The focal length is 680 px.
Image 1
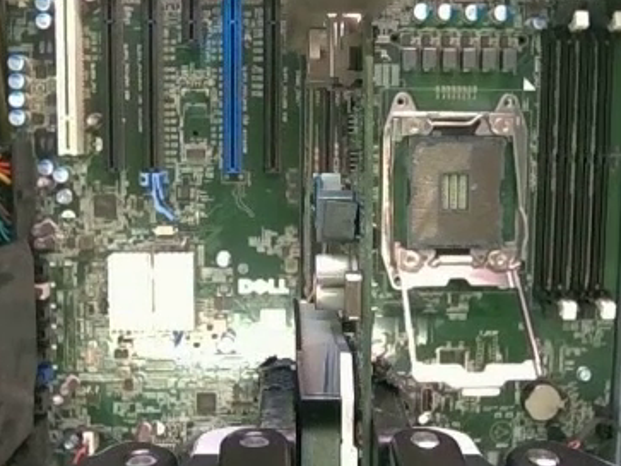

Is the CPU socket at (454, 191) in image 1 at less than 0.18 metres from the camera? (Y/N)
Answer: N
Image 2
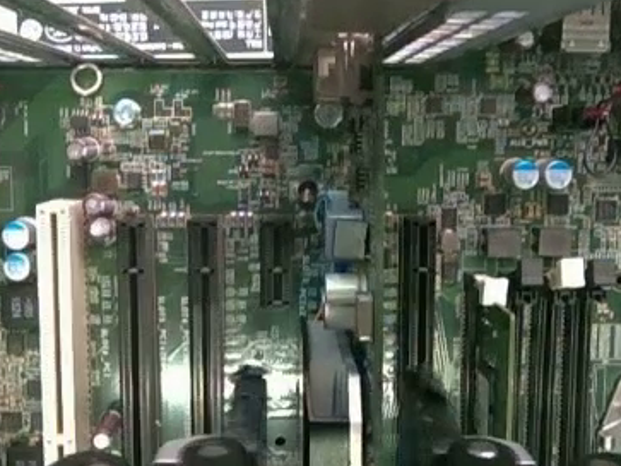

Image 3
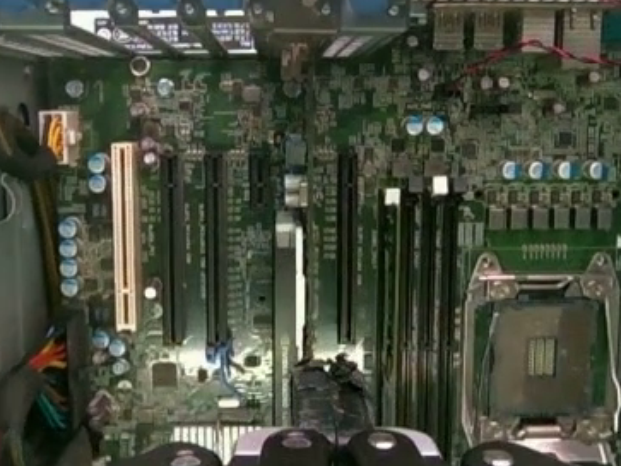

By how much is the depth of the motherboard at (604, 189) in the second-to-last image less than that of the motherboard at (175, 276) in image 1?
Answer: 0.150 metres
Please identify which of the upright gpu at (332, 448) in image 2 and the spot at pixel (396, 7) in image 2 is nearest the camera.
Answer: The spot at pixel (396, 7) in image 2
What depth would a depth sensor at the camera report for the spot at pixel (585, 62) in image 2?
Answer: 0.194 metres
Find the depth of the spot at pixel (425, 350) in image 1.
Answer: 0.369 metres
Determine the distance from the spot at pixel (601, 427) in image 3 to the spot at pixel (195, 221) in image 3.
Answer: 0.221 metres
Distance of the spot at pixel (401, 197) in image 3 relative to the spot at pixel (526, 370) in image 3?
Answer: 0.107 metres
